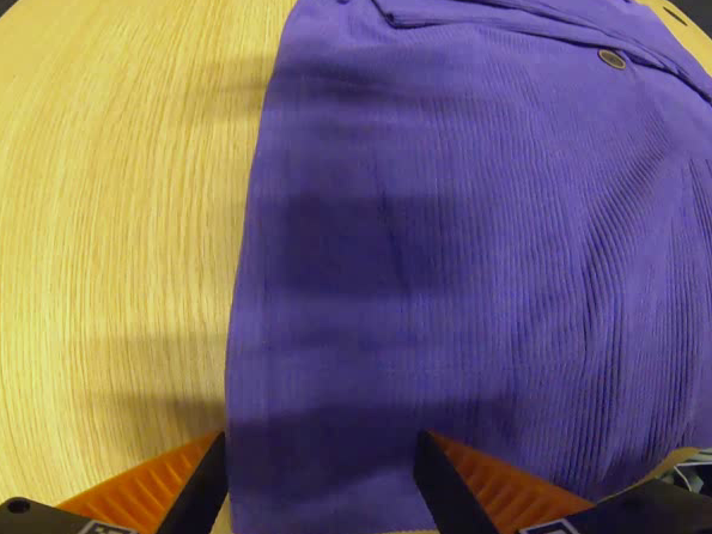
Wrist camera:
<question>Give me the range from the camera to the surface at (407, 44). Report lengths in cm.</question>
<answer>Estimated at 18.7 cm.</answer>
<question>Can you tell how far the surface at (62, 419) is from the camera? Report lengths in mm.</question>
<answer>The camera is 132 mm from the surface at (62, 419).</answer>
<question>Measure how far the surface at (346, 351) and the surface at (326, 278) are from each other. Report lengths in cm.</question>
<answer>Somewhere around 3.4 cm.</answer>
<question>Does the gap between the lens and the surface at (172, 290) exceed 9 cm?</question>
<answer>yep</answer>
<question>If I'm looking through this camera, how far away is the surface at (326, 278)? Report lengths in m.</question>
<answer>About 0.153 m from the camera.</answer>
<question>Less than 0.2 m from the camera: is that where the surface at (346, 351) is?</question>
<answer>yep</answer>
